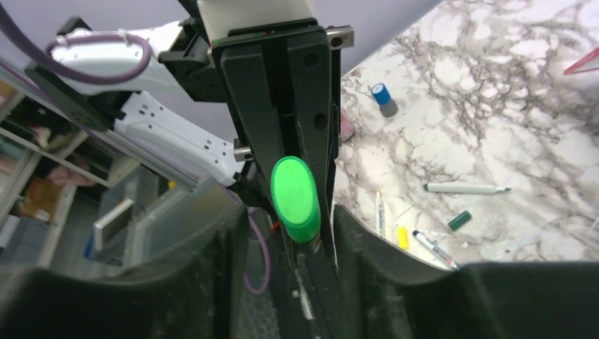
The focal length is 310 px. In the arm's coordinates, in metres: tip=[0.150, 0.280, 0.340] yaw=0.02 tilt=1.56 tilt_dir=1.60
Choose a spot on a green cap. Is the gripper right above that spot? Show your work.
Green cap: at (294, 193)
Going straight down, the gripper lands at: (319, 234)
Error right in the image ≈ 0.015 m, ignoring height (the point only appears left of the landing spot because of the viewpoint)
Error up in the image ≈ -0.007 m, ignoring height (the point only appears above the landing spot because of the viewpoint)
Image right, in the arm's axes = (cos(yaw), sin(yaw)) = (cos(0.02), sin(0.02)) = (1.000, 0.020)
Image up, in the arm's axes = (-sin(yaw), cos(yaw)) = (-0.020, 1.000)
Move = error right × image right + error up × image up = 0.015 × (1.000, 0.020) + (-0.007) × (-0.020, 1.000) = (0.015, -0.007) m
New position = tip + move = (0.150, 0.280) + (0.015, -0.007) = (0.165, 0.273) m
Length of the move = √(0.015² + (-0.007)²) = 0.017 m
Lined up (within 0.02 m)? 0.017 < 0.02, so yes
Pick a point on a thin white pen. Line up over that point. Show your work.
Thin white pen: at (448, 187)
Going straight down, the gripper lands at: (319, 234)
Error right in the image ≈ 0.061 m
Error up in the image ≈ 0.185 m
Image right, in the arm's axes = (cos(yaw), sin(yaw)) = (cos(0.02), sin(0.02)) = (1.000, 0.020)
Image up, in the arm's axes = (-sin(yaw), cos(yaw)) = (-0.020, 1.000)
Move = error right × image right + error up × image up = 0.061 × (1.000, 0.020) + 0.185 × (-0.020, 1.000) = (0.057, 0.186) m
New position = tip + move = (0.150, 0.280) + (0.057, 0.186) = (0.207, 0.466) m
Length of the move = √(0.057² + 0.186²) = 0.195 m
Lined up already (within 0.02 m)? 0.195 ≥ 0.02, so no
